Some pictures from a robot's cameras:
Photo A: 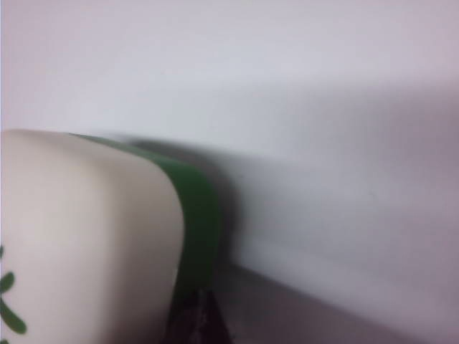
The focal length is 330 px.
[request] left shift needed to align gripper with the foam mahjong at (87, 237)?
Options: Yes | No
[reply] Yes
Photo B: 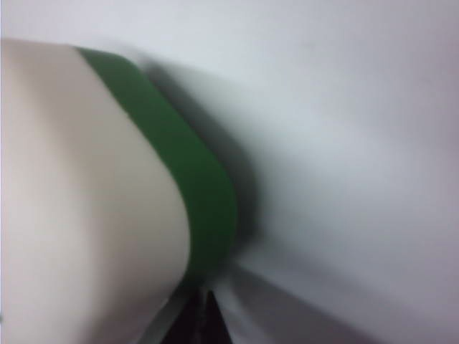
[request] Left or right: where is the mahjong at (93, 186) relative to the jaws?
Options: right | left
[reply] left
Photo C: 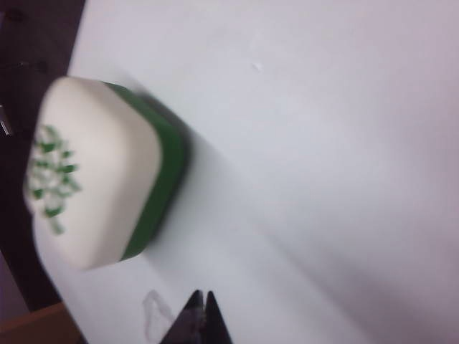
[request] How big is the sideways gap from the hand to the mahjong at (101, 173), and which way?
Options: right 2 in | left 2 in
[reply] left 2 in
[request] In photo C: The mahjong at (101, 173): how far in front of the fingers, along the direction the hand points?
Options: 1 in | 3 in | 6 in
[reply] 3 in
